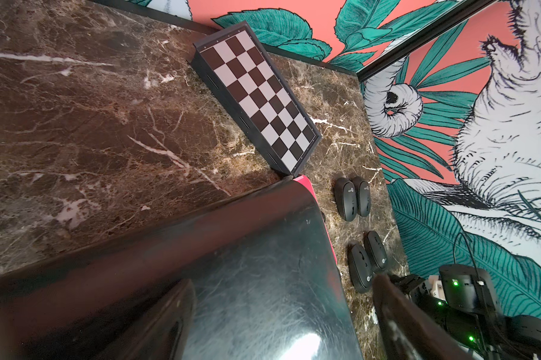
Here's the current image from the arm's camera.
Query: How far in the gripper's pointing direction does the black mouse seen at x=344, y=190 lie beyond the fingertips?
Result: 32.7 cm
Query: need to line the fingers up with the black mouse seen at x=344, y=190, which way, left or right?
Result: right
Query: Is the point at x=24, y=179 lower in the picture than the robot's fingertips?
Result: no
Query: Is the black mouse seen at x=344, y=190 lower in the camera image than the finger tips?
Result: no
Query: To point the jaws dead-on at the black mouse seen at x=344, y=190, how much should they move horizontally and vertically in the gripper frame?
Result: right by 14.0 cm, down by 14.6 cm
